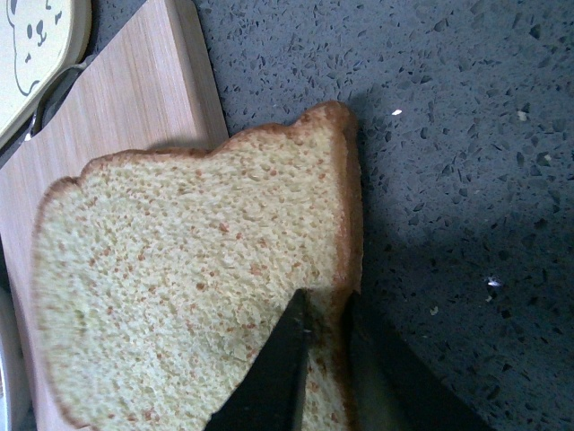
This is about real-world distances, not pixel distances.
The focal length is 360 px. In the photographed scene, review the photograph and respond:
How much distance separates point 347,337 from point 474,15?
0.088 m

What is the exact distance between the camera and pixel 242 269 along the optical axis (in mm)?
107

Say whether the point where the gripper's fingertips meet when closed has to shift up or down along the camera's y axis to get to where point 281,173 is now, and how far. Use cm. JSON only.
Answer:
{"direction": "up", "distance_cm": 3.5}

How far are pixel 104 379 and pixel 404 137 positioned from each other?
143 millimetres

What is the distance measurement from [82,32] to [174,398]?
0.187 m

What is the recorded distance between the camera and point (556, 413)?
0.084 metres

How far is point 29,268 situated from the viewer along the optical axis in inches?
9.14

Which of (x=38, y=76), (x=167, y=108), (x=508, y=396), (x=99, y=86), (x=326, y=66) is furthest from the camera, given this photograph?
(x=38, y=76)

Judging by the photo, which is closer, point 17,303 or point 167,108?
point 167,108

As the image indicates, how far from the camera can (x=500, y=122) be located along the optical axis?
0.086 meters

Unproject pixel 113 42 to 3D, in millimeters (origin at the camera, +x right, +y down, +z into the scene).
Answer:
(-76, -77, 153)

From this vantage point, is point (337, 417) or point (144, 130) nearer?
point (337, 417)

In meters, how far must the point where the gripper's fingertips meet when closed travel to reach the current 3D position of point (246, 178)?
0.041

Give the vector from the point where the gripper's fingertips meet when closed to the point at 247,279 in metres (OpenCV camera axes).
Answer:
(-0.020, -0.005, 0.006)

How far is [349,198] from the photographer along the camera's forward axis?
0.095 metres

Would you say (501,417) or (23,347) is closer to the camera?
(501,417)

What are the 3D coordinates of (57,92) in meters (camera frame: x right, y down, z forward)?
(-0.133, -0.074, 0.205)

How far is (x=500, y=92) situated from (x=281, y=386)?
0.274ft

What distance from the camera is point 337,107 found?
0.097 metres

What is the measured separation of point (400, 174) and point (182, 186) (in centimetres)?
6.8

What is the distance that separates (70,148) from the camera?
0.603ft

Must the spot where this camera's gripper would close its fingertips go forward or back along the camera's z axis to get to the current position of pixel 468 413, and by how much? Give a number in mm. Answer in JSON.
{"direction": "back", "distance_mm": 40}

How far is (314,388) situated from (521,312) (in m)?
0.056

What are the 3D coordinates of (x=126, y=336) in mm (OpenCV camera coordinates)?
(-61, 44, 134)

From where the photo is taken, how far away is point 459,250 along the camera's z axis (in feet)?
0.308

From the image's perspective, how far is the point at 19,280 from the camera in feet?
0.796

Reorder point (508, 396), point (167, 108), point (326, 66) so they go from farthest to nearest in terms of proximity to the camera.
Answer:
point (167, 108), point (326, 66), point (508, 396)
